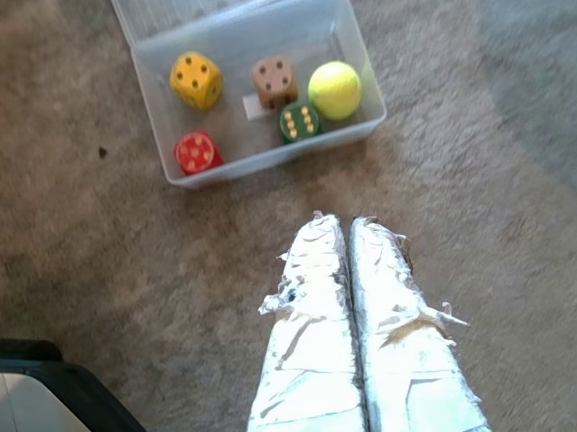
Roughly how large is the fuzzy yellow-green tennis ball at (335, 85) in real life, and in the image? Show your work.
Physical size ≈ 7.0 cm
Endpoints: (335, 61), (335, 120)
Size in the image = 120 - 61 = 59 px
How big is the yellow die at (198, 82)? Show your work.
Physical size ≈ 6.5 cm
Endpoints: (173, 64), (218, 96)
Size in the image = √((218 - 173)² + (96 - 64)²) = 55 px
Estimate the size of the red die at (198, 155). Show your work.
Physical size ≈ 4.9 cm
Endpoints: (190, 132), (203, 170)
Size in the image = √((203 - 190)² + (170 - 132)²) = 40 px
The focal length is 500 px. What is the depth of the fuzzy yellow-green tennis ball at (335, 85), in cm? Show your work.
Distance = focal length · physical size / size in the image = 500 · 7.0 / 59 = 59.3 cm
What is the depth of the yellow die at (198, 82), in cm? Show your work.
Distance = focal length · physical size / size in the image = 500 · 6.5 / 55 = 59.1 cm
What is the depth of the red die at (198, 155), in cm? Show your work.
Distance = focal length · physical size / size in the image = 500 · 4.9 / 40 = 61.2 cm
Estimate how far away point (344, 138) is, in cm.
62.5
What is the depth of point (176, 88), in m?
0.622
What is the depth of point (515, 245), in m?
0.647
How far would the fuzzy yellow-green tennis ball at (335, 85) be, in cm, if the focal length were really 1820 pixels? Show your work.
Distance = focal length · physical size / size in the image = 1820 · 7.0 / 59 = 215.9 cm
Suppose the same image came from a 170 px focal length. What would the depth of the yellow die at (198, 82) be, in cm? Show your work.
Distance = focal length · physical size / size in the image = 170 · 6.5 / 55 = 20.1 cm
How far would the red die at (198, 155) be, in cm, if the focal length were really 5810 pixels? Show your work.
Distance = focal length · physical size / size in the image = 5810 · 4.9 / 40 = 711.7 cm
